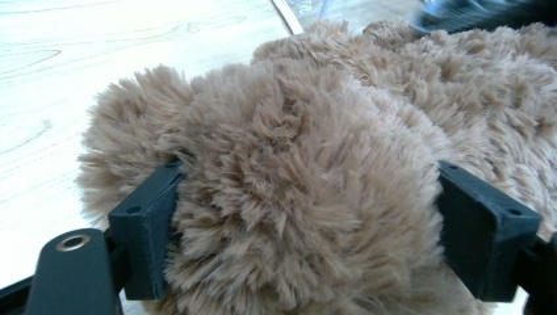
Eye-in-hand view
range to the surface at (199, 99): 9.1 cm
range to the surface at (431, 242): 7.7 cm
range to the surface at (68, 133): 18.1 cm
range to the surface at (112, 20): 24.2 cm
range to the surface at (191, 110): 9.0 cm
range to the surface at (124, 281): 6.8 cm
